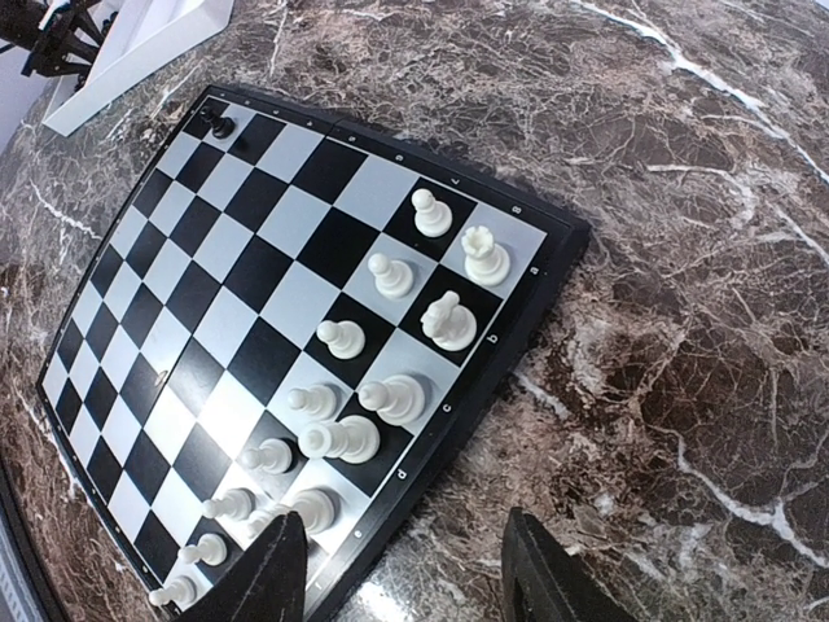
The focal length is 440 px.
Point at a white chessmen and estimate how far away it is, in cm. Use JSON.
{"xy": [450, 324], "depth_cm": 15.5}
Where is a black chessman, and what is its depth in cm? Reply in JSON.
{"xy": [223, 126], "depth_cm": 24.4}
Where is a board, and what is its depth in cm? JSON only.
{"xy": [242, 239], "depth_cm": 22.2}
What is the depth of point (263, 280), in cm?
21.0
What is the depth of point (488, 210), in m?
0.182
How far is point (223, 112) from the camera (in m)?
0.262
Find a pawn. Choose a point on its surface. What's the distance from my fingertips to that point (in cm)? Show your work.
Where the fingertips would meet: pixel (404, 537), depth ≈ 9.4 cm
Pawn: pixel (393, 272), depth ≈ 17.9 cm
Ahead = object depth - fingertip depth = 17.9 - 9.4 = 8.5 cm
Right of the fingertips ≈ -0.4 cm
Down from the fingertips ≈ -6.8 cm
Total distance = sqrt(ahead^2 + right^2 + down^2) = sqrt(8.5^2 + (-0.4)^2 + (-6.8)^2) = 10.9 cm
